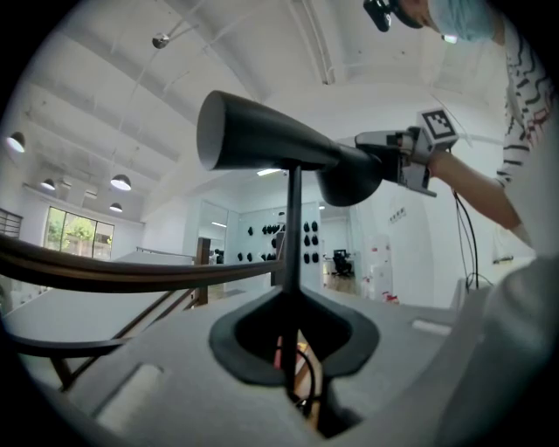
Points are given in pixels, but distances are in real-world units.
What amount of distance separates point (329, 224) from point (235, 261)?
463.3cm

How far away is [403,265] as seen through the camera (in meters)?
1.269

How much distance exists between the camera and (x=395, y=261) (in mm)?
1518

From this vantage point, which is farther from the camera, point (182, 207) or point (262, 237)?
point (262, 237)

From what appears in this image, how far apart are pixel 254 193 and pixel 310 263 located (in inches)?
107.50

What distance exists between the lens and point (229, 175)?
1.870 m

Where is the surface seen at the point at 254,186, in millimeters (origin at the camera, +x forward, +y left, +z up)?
(4224, 1041, 1150)

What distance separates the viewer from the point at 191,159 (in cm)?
267.3

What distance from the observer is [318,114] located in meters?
1.390

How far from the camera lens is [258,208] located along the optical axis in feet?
12.956

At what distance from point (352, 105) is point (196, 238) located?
12.423 ft

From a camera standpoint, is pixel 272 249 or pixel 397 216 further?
pixel 272 249

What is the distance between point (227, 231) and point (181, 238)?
136.6 cm

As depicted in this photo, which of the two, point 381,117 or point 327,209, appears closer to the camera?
point 381,117

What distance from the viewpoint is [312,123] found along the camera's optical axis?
4.548 feet

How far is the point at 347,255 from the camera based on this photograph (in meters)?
5.645

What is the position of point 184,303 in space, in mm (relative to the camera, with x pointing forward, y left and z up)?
(1425, 1443, -1177)
